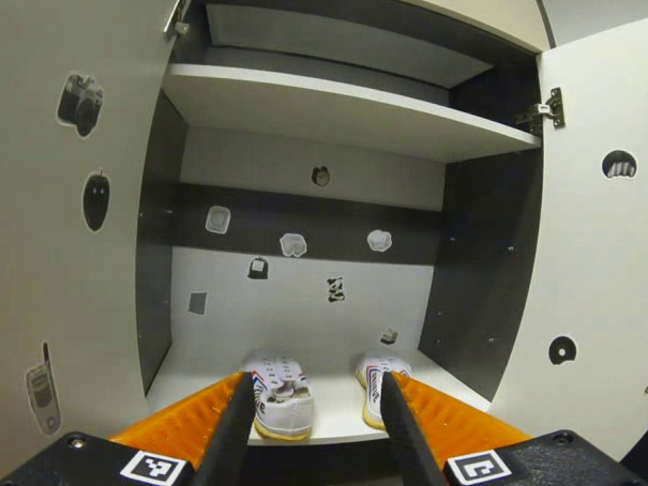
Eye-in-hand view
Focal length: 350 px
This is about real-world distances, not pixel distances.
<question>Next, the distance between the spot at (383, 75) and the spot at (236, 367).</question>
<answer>65.5 cm</answer>
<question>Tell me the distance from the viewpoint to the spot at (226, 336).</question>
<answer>56.8 cm</answer>
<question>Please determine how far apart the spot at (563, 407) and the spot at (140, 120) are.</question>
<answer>55.3 cm</answer>
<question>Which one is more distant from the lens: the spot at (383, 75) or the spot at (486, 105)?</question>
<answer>the spot at (383, 75)</answer>
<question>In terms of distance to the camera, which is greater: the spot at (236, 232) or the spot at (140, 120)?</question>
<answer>the spot at (236, 232)</answer>
